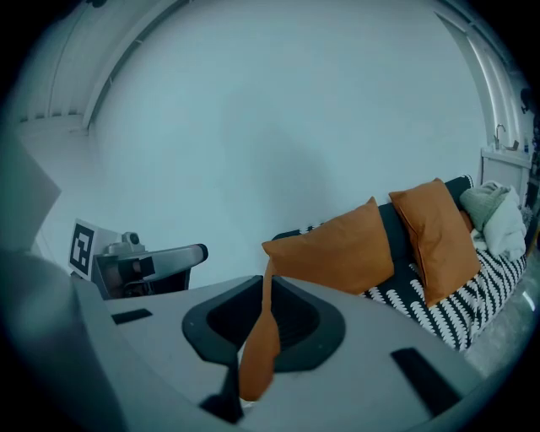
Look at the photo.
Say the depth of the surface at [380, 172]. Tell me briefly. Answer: The depth is 18.9 inches.
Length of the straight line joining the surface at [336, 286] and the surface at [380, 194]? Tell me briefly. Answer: roughly 19.2 inches
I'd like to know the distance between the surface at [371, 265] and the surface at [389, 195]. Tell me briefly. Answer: Roughly 13.7 inches.
